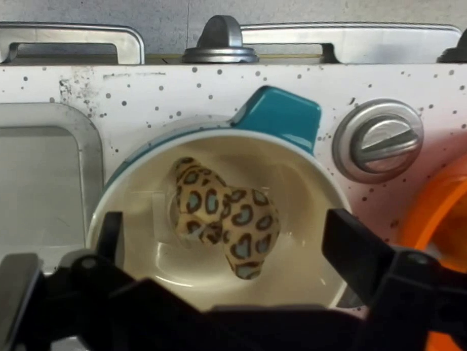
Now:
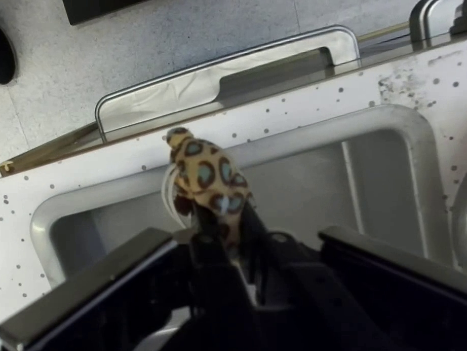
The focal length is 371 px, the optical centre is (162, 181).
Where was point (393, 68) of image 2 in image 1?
[73, 72]
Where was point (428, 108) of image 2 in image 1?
[100, 119]
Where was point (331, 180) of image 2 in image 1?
[67, 168]
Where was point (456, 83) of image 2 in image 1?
[124, 103]
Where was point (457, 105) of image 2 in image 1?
[124, 122]
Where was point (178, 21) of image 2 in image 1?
out of view
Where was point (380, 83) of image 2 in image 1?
[60, 83]
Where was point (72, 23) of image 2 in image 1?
out of view
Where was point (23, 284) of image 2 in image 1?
out of view
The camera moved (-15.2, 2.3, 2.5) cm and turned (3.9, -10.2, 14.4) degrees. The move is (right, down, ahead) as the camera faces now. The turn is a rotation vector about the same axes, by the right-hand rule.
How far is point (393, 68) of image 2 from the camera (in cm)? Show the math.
Match in image 1: (73, 72)
Lens distortion: small
Corrected for the turn = (73, 72) rotated by (-3.9, 10.2, -14.4) degrees = (121, 118)
Shift in x = 121 - 393 = -272 px
Pixels from centre = 121 - 162 = -41 px
Depth = (focal length * move right - pixels from centre * move ahead) / shift = (371 * (-15.2) - (-41) * 2.5) / (-272) = (-5639.2 - (-102.5)) / (-272) = -5536.7 / (-272) = 20.4 cm
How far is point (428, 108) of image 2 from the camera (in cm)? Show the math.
Match in image 1: (100, 119)
Lens distortion: small
Corrected for the turn = (100, 119) rotated by (-3.9, 10.2, -14.4) degrees = (156, 154)
Shift in x = 156 - 428 = -272 px
Pixels from centre = 156 - 162 = -6 px
Depth = (focal length * move right - pixels from centre * move ahead) / shift = (371 * (-15.2) - (-6) * 2.5) / (-272) = (-5639.2 - (-15)) / (-272) = -5624.2 / (-272) = 20.7 cm
